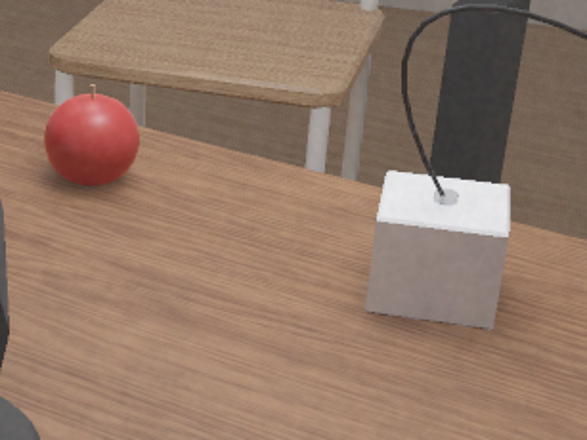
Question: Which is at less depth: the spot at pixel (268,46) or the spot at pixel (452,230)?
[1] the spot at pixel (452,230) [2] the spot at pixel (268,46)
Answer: [1] the spot at pixel (452,230)

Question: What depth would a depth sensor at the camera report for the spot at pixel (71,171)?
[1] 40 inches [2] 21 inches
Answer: [1] 40 inches

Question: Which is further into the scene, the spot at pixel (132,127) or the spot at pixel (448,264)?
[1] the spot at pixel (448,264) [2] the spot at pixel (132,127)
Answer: [2] the spot at pixel (132,127)

